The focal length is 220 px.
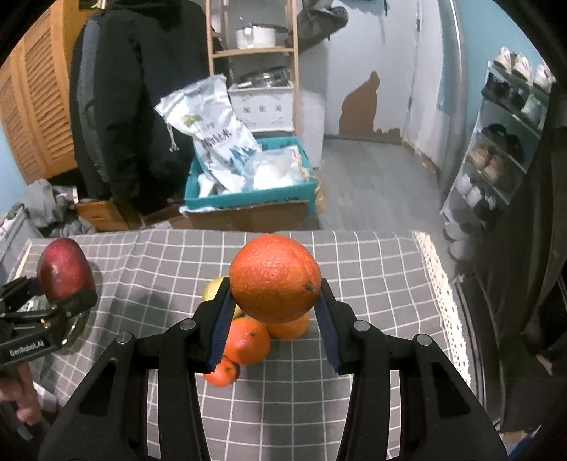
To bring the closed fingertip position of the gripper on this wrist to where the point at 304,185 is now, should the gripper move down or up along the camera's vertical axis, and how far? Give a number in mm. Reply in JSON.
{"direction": "up", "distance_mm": 147}

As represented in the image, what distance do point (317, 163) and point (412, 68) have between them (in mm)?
1138

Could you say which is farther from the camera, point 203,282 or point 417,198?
point 417,198

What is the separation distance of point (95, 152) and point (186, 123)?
1.179 ft

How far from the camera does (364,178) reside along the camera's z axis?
118.2 centimetres

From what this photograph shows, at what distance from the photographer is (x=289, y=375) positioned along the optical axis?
25.3cm

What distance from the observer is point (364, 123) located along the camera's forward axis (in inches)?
57.04

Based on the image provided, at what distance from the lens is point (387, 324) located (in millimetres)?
282

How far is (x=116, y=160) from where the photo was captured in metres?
0.509

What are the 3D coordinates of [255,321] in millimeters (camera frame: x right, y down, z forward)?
(-25, 122, 272)

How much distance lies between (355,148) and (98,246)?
1598mm

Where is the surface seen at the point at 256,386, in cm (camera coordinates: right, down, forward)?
(-2.4, 21.3, 24.1)

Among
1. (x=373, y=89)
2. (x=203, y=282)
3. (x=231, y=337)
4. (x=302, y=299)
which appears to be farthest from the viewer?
(x=373, y=89)

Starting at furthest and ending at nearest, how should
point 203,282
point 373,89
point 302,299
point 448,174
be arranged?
point 373,89
point 448,174
point 203,282
point 302,299

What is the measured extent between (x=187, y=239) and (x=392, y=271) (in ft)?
1.258

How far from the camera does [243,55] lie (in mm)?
759

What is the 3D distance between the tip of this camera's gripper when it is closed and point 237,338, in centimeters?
16.0

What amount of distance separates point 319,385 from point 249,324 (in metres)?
0.132

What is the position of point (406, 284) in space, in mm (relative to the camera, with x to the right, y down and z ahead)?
(229, 94, 319)

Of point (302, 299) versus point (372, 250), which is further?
point (372, 250)

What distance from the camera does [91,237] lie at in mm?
414

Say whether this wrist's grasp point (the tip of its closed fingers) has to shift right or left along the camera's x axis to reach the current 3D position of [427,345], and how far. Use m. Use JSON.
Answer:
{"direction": "right", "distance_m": 0.056}

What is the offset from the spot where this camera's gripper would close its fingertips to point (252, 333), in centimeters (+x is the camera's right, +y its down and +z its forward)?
(-2.8, 9.3, 12.3)

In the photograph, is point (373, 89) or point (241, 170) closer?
point (241, 170)

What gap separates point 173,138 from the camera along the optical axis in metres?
0.507

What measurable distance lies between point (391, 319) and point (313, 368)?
0.142 meters

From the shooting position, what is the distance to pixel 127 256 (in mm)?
370
